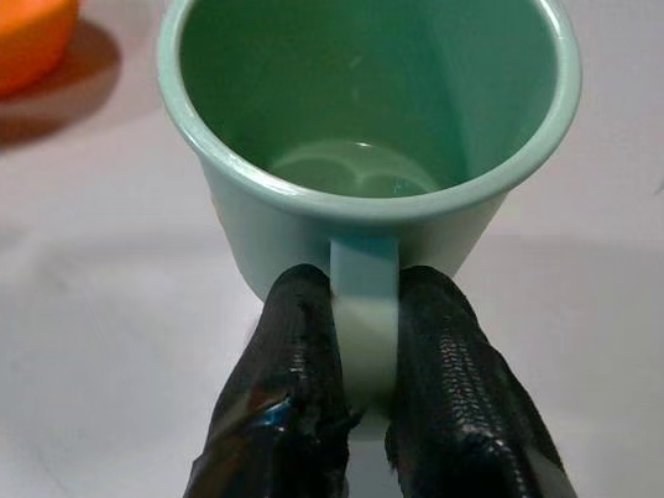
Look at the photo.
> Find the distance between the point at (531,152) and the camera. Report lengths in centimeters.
8.1 cm.
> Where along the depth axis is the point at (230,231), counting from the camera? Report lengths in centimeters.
11.2 cm.
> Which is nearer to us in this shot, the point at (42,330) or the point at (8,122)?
The point at (42,330).
